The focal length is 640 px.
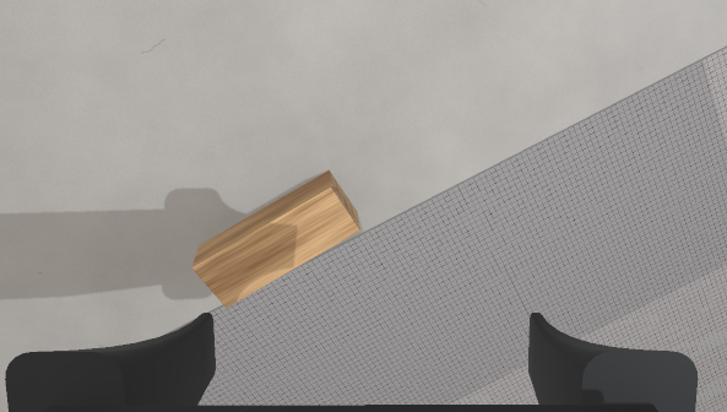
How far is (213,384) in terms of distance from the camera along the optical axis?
142.7 cm

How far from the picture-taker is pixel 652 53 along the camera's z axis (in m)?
0.268

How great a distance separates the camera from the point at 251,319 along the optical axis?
136.7 cm

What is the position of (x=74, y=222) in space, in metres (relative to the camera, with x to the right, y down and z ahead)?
(-0.120, 0.007, 0.279)

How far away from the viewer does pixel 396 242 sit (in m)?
1.321

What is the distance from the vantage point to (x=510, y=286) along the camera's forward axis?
1.392 m

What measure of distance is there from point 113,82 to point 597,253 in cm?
128.8

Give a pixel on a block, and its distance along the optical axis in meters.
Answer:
(276, 239), 0.268 meters

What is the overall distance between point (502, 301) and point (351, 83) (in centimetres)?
121.4

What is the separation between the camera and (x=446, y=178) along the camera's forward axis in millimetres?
285

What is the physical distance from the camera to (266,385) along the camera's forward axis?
144.2 cm

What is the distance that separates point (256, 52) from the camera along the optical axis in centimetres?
25.5

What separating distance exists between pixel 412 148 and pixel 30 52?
153 mm

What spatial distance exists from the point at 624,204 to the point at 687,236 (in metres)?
0.186

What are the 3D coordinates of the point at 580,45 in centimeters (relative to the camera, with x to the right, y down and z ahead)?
(9.3, -6.9, 26.4)
